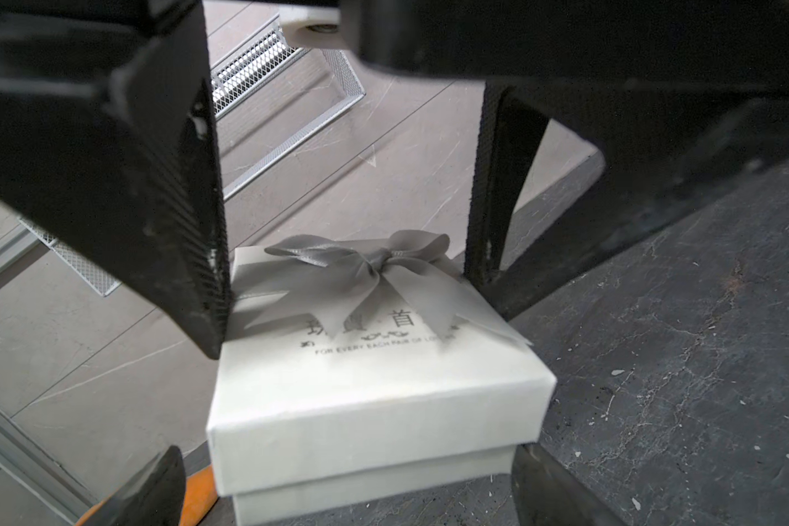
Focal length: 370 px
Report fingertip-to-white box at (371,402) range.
29 millimetres
